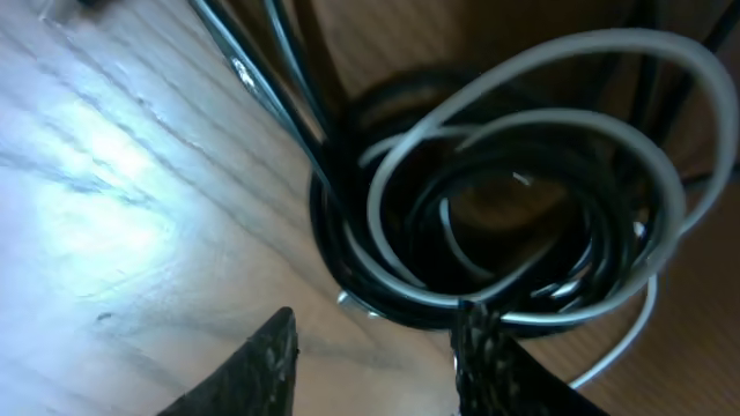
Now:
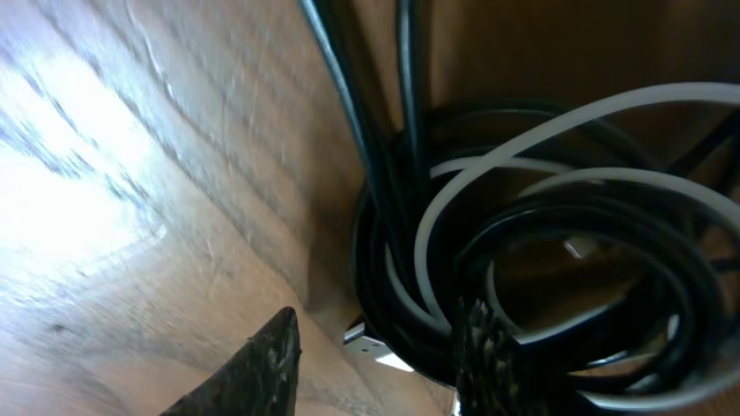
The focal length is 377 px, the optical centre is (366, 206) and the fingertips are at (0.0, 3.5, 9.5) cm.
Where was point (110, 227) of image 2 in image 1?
[132, 228]
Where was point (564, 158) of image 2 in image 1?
[476, 118]
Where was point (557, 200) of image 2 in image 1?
[478, 153]
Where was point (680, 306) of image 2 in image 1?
[601, 231]
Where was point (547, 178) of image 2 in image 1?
[467, 137]
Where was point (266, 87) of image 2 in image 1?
[229, 95]
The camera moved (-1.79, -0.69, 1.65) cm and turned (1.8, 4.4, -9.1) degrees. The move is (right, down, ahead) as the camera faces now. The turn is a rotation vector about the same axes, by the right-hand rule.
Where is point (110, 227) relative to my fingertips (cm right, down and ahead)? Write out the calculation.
Same point in image 1: (132, 228)
Lens distortion: small
With the camera's turn undone = (132, 228) rotated by (-1.8, -4.4, 9.1) degrees = (88, 200)
Disparity in y = 200 - 227 = -27 px
Pixels from centre = 200 - 206 = -6 px
Depth = (focal length * move down - pixels from centre * move ahead) / disparity = (377 * (-0.69) - (-6) * 1.65) / (-27) = (-260.13 - (-9.9)) / (-27) = -250.23 / (-27) = 9.3 cm
Right of the camera = (x - centre x) * depth / focal length = (110 - 366) * 9.3 / 377 = -6.3 cm
Down from the camera = (y - centre y) * depth / focal length = (227 - 206) * 9.3 / 377 = 0.5 cm
Offset = (right, down, depth) - fingertips = (-6.3, 0.5, 9.3) - (0.0, 3.5, 9.5) = (-6.3, -3.0, -0.2) cm
Would closing now pinch that exact spot? no
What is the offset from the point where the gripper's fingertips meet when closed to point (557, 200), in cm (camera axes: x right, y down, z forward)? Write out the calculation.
Same point in image 1: (478, 153)
Lens distortion: small
With the camera's turn undone = (478, 153) rotated by (-1.8, -4.4, 9.1) degrees = (453, 182)
Disparity in x = 453 - 557 = -104 px
Pixels from centre = 453 - 366 = 87 px
Depth = (focal length * move right - pixels from centre * move ahead) / disparity = (377 * (-1.79) - 87 * 1.65) / (-104) = (-674.83 - 143.55) / (-104) = -818.38 / (-104) = 7.9 cm
Right of the camera = (x - centre x) * depth / focal length = (557 - 366) * 7.9 / 377 = 4.0 cm
Down from the camera = (y - centre y) * depth / focal length = (200 - 206) * 7.9 / 377 = -0.1 cm
Offset = (right, down, depth) - fingertips = (4.0, -0.1, 7.9) - (0.0, 3.5, 9.5) = (4.0, -3.6, -1.6) cm
Would closing now pinch that exact spot? no
